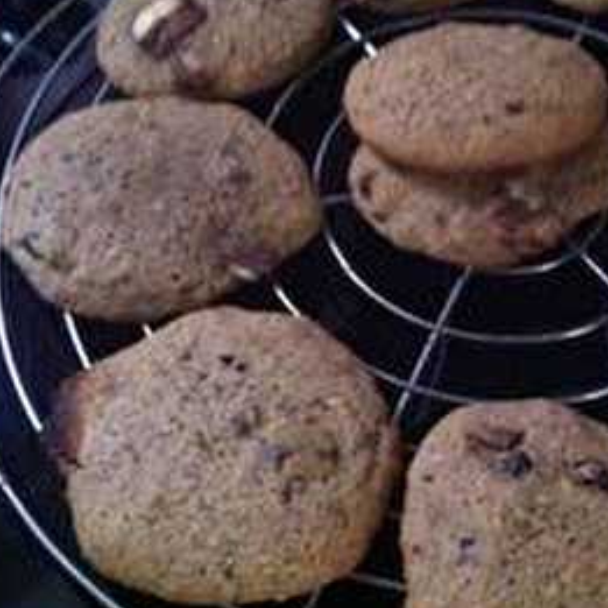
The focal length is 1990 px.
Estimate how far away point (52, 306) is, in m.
0.534
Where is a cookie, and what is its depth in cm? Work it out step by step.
Pixel: (227, 460)
Edges: (64, 467), (397, 450)
Apparent size = √((397 − 64)² + (467 − 450)²) = 333 px
Real size ≈ 8.2 cm
Distance from the camera = focal length × real size ÷ apparent size = 1990 × 8.2 ÷ 333 = 49.0 cm
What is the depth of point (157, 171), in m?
0.537
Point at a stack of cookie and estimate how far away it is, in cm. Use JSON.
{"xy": [483, 143], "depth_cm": 52.5}
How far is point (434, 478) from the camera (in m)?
0.488
